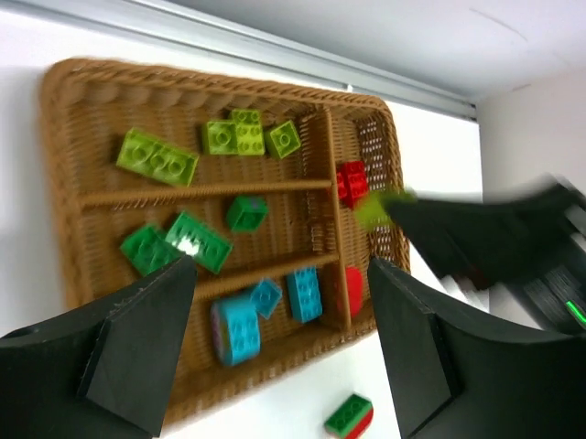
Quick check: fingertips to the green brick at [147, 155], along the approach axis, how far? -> Around 161 mm.
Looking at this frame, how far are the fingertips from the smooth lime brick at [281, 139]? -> Around 281 mm.
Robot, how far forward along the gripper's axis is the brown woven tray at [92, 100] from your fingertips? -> Around 186 mm.
